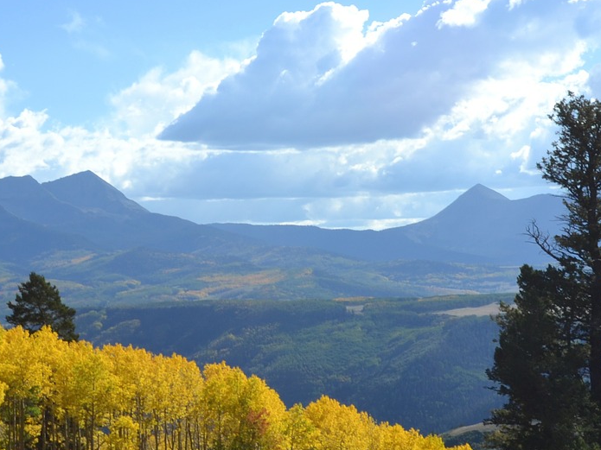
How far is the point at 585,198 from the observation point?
3285cm

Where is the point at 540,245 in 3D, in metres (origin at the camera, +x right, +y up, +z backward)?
(8.11, -0.70, -31.32)

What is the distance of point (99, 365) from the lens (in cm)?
5356

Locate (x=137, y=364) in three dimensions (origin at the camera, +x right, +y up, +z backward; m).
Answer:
(-10.62, -9.11, -60.86)

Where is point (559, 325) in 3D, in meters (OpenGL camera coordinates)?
(9.13, -3.52, -32.71)

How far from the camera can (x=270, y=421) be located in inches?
2777

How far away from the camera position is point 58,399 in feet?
176

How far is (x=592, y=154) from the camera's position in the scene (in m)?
32.9

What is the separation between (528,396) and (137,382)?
34340 millimetres

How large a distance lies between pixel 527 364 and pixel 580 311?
9.98ft

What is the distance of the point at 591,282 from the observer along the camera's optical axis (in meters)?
32.2

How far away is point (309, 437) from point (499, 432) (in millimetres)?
42485

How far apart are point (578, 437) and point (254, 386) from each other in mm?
43197

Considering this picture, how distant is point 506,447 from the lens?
31.8 metres

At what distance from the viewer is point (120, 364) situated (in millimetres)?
60016

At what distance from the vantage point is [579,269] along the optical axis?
3241cm
